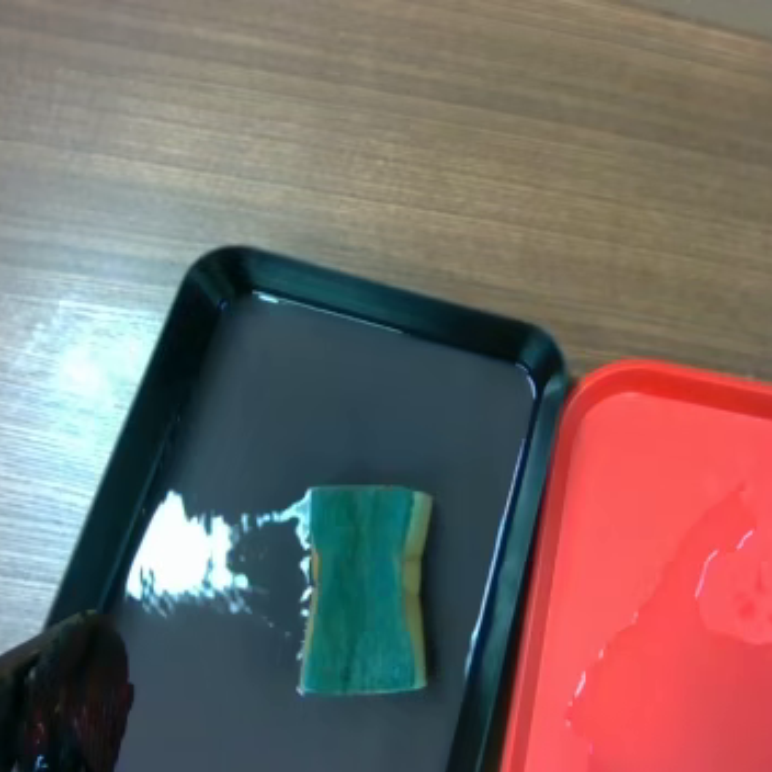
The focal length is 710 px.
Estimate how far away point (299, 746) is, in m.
0.32
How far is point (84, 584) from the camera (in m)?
0.31
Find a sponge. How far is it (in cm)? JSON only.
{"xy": [365, 648], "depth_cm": 30.9}
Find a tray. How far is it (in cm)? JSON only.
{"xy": [332, 380], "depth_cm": 36.9}
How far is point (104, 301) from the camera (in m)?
0.37
